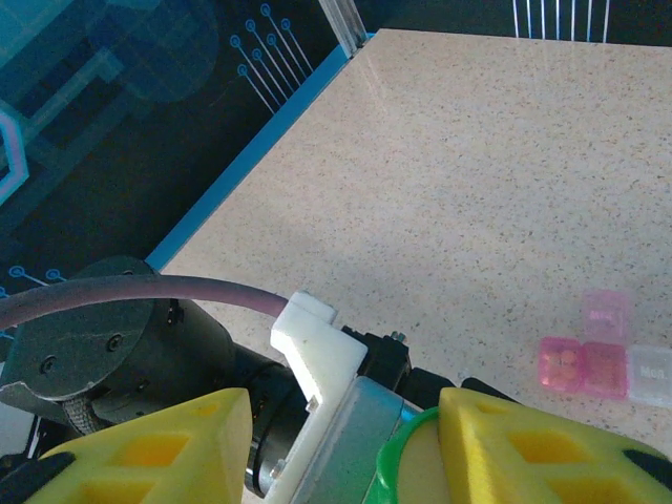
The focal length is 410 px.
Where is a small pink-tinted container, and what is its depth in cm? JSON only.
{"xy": [561, 356], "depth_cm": 31.2}
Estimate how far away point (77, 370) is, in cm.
13.4
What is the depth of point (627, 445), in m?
0.064
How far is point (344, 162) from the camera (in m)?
0.575
